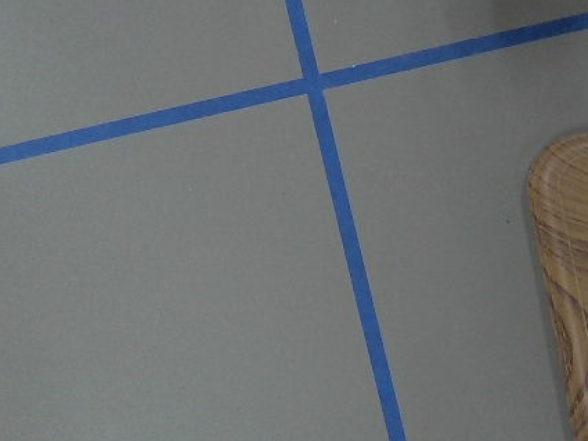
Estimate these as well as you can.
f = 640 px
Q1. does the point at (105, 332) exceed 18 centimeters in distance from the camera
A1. yep

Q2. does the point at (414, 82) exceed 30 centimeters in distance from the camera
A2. yep

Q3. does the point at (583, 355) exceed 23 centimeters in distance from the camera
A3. yep

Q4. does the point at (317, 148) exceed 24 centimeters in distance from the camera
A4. yep

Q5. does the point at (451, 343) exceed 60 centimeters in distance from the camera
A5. nope

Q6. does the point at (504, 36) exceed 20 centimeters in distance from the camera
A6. yep

